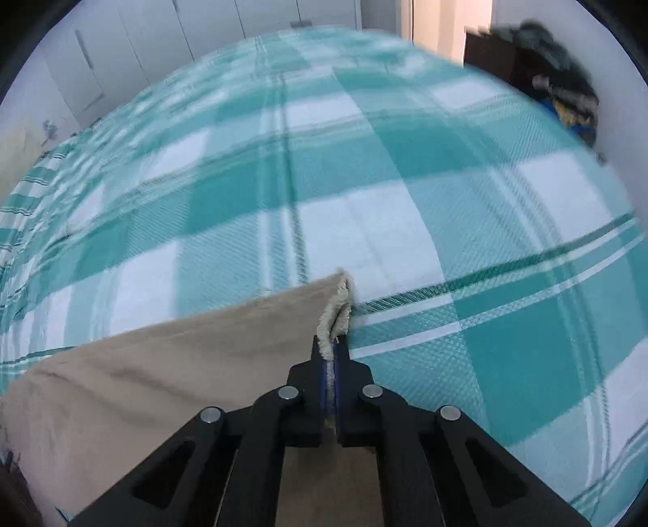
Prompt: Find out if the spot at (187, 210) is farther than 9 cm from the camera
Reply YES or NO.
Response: YES.

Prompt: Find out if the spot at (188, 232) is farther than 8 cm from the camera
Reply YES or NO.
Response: YES.

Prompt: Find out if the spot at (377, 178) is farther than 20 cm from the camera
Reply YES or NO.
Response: NO.

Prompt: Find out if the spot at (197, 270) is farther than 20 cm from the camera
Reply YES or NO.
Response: NO.

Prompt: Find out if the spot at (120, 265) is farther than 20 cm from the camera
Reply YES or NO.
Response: NO.

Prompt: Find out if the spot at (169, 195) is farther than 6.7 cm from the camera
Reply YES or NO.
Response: YES.

